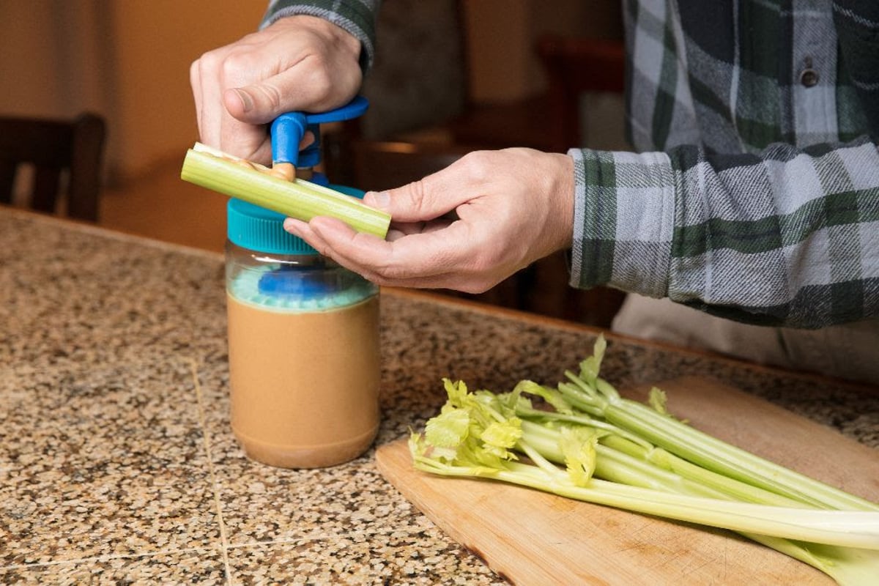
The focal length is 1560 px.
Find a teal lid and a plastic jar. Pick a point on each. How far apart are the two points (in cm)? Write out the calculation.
Teal lid: at (268, 228), depth ≈ 96.1 cm
Plastic jar: at (297, 346), depth ≈ 98.5 cm
Offset across the image ≈ 7.6 cm
Depth offset = 98.5 − 96.1 = 2.4 cm
Distance = √(offset across the image² + depth offset²) = √(7.6² + 2.4²) = 8.0 cm
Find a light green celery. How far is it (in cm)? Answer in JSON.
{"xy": [278, 190], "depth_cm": 92.9}
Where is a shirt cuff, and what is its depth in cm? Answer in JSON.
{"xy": [622, 220], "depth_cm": 97.6}
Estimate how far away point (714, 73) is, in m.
1.179
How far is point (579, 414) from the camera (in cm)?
104.7
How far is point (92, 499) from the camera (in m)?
1.005
